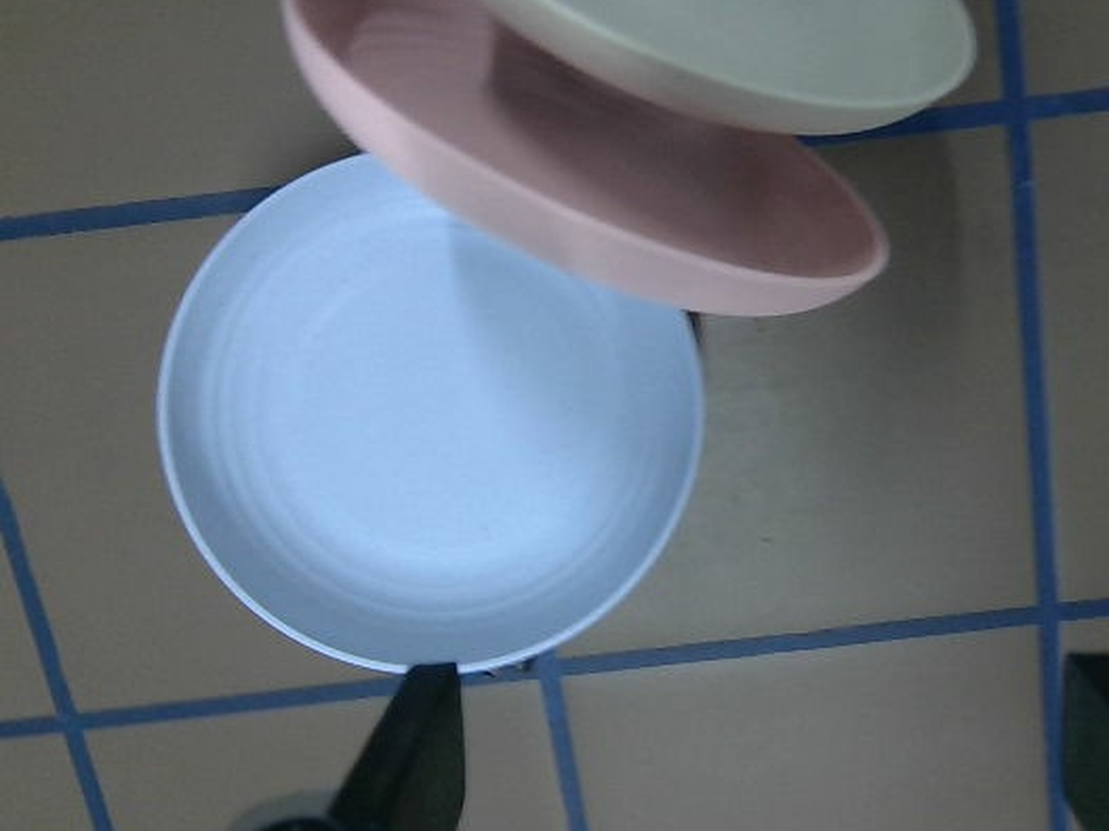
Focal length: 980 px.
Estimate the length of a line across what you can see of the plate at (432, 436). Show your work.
Physical span: about 20.3 cm
Edges: (175, 320), (653, 559)
Apparent span = sqrt((653 - 175)^2 + (559 - 320)^2) = 534 px
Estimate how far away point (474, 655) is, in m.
0.387
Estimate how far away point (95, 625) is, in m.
0.465
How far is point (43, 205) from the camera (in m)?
0.420
